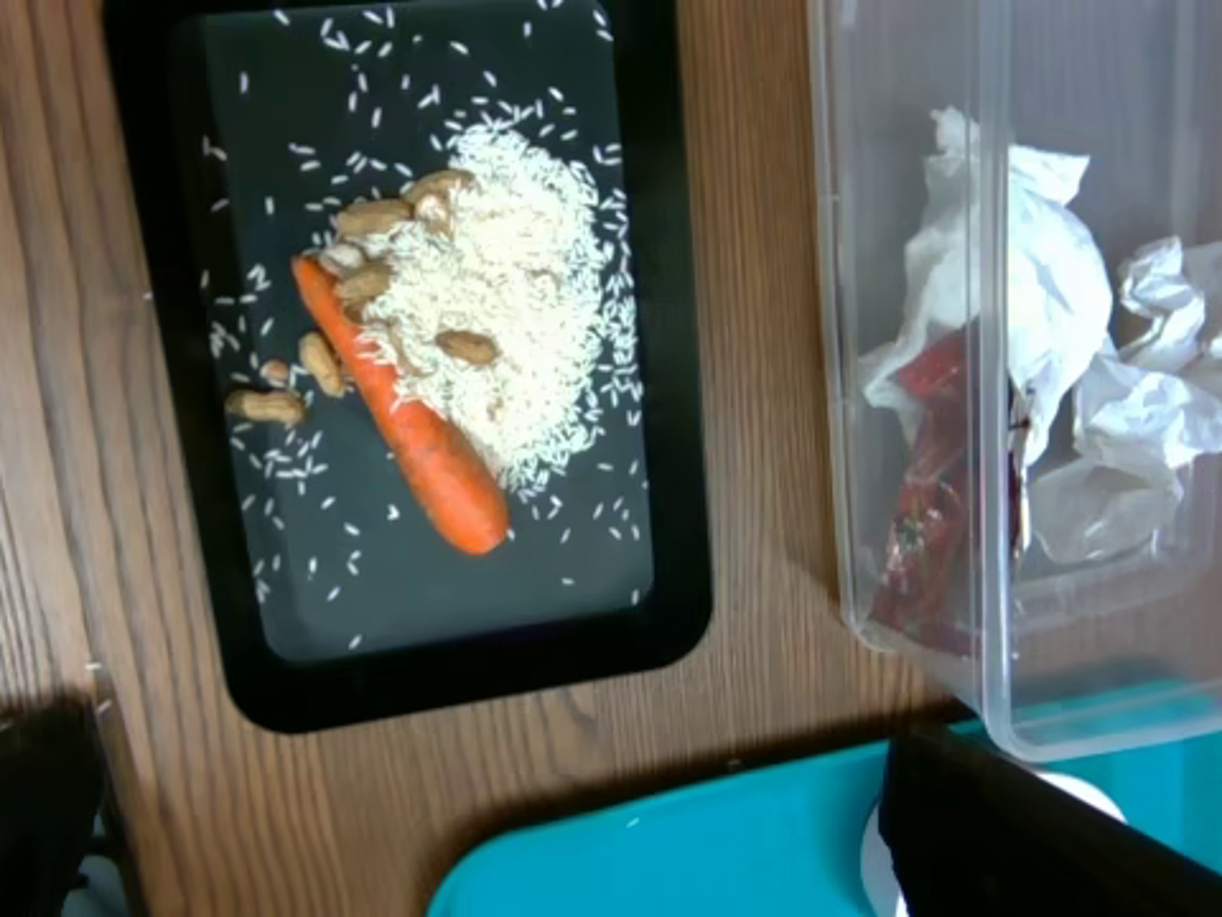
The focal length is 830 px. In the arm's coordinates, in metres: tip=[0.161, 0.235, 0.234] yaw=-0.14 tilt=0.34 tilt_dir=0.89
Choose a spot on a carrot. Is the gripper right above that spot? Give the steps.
Carrot: at (454, 487)
Where the gripper would land: (383, 448)
Gap right in the picture ~ 0.026 m
Gap up in the picture ~ -0.012 m
Picture right, in the arm's axes = (cos(yaw), sin(yaw)) = (cos(-0.14), sin(-0.14)) = (0.990, -0.140)
Picture up, in the arm's axes = (-sin(yaw), cos(yaw)) = (0.140, 0.990)
Move = gap right * picture right + gap up * picture up = 0.026 * (0.990, -0.140) + (-0.012) * (0.140, 0.990) = (0.024, -0.016) m
New position = tip + move = (0.161, 0.235) + (0.024, -0.016) = (0.185, 0.219) m
Length of the move = sqrt(0.024**2 + (-0.016)**2) = 0.029 m
Lined up (within 0.02 m)? 0.029 >= 0.02, so no
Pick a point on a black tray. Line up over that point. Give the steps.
Black tray: at (449, 627)
Where the gripper would land: (383, 448)
Gap right in the picture ~ 0.027 m
Gap up in the picture ~ -0.076 m
Picture right, in the arm's axes = (cos(yaw), sin(yaw)) = (cos(-0.14), sin(-0.14)) = (0.990, -0.140)
Picture up, in the arm's axes = (-sin(yaw), cos(yaw)) = (0.140, 0.990)
Move = gap right * picture right + gap up * picture up = 0.027 * (0.990, -0.140) + (-0.076) * (0.140, 0.990) = (0.016, -0.079) m
New position = tip + move = (0.161, 0.235) + (0.016, -0.079) = (0.177, 0.156) m
Length of the move = sqrt(0.016**2 + (-0.079)**2) = 0.081 m
Lined up before moving (within 0.02 m)? 0.081 >= 0.02, so no
